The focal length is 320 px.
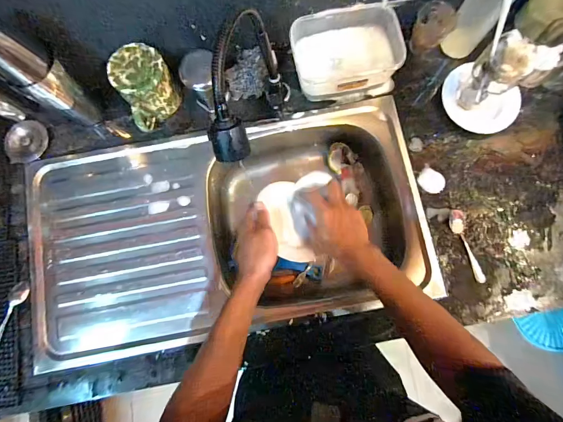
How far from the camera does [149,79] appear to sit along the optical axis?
55.4 cm

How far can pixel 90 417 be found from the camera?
1135mm

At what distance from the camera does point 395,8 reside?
602 millimetres

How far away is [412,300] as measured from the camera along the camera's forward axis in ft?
1.466

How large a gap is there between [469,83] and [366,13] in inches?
9.36

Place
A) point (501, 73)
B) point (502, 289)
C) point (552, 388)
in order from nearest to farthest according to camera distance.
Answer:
point (501, 73)
point (502, 289)
point (552, 388)

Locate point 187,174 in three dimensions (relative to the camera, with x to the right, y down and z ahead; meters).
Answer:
(-0.187, -0.074, 0.631)

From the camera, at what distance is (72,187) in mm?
637

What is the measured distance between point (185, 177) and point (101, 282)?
0.255 m

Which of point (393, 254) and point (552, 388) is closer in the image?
point (393, 254)

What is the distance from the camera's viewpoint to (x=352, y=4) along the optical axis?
1.931 feet

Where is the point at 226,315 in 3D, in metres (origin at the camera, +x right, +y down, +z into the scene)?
(-0.076, 0.144, 0.436)

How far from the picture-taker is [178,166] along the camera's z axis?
63.2 centimetres

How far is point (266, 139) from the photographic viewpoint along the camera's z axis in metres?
0.710

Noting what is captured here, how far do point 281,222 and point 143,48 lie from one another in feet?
1.303

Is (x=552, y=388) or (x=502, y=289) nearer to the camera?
(x=502, y=289)

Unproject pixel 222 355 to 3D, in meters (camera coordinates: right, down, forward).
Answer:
(-0.079, 0.193, 0.421)

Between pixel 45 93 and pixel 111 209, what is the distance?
0.223 m

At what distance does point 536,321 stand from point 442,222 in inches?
34.79

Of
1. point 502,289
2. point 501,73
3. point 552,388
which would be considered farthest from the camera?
point 552,388

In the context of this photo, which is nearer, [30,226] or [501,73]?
[501,73]

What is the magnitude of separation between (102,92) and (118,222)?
25.8 centimetres

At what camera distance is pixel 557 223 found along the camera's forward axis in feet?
1.944
